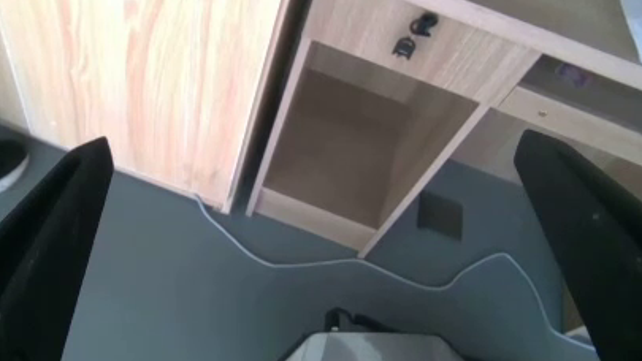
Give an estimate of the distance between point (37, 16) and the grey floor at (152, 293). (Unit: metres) About 0.57 m apart.
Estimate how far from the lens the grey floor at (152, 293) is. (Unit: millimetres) 1028 mm.
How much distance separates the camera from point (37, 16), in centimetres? Looks like 78 cm.
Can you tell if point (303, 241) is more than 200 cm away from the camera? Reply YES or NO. NO
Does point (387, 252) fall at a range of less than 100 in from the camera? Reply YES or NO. YES
